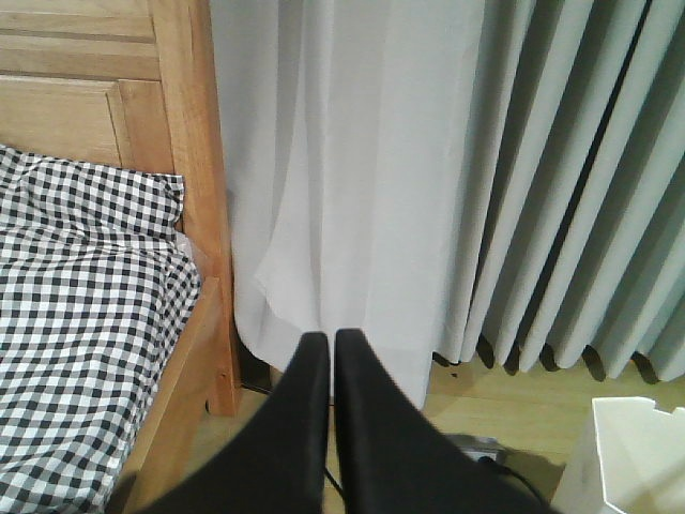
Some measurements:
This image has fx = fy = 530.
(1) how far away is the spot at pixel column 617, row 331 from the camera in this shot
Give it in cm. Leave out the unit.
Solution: 126.0
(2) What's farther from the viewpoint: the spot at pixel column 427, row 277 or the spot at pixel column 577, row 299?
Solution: spot at pixel column 577, row 299
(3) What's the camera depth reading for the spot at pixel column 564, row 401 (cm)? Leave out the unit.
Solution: 127.3
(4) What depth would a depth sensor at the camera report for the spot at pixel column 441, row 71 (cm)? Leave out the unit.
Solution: 83.4
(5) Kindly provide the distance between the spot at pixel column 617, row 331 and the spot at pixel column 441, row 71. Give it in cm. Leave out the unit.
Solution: 81.6
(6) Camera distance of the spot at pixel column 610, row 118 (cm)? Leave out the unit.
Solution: 93.8
